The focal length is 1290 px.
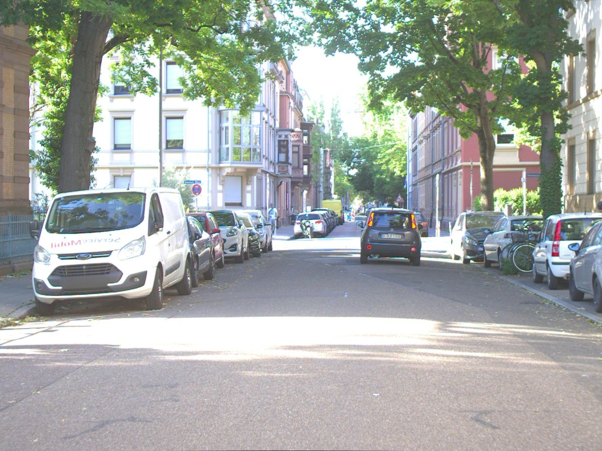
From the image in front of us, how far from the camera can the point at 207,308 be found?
20.0m

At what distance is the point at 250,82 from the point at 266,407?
4587cm

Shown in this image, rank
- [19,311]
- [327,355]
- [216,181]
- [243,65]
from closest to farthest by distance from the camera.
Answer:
[327,355] < [19,311] < [243,65] < [216,181]

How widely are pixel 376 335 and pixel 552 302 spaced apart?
814cm

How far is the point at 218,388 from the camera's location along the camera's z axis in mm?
10781

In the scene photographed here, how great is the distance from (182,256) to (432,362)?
9337 millimetres

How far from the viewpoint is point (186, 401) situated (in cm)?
1003

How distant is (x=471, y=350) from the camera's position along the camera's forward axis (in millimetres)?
13896

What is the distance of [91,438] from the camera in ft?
28.1

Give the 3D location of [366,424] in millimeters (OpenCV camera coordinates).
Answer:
(455, 1373, 8975)

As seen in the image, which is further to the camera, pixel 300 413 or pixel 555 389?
pixel 555 389

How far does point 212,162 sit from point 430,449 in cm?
6727

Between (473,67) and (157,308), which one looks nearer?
(157,308)

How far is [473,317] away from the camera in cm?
1833

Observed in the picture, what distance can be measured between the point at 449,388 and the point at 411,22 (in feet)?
108

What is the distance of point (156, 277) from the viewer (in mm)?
19624

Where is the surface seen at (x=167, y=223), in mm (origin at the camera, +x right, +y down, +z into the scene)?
(-2114, -26, 20342)

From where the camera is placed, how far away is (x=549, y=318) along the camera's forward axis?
18.7 metres

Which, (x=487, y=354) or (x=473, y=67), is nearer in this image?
(x=487, y=354)

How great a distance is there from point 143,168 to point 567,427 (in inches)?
2681

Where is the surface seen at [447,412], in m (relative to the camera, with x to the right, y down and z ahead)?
(1.08, 1.37, 9.52)

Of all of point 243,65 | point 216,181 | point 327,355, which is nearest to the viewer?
point 327,355

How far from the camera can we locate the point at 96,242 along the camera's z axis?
19575 millimetres
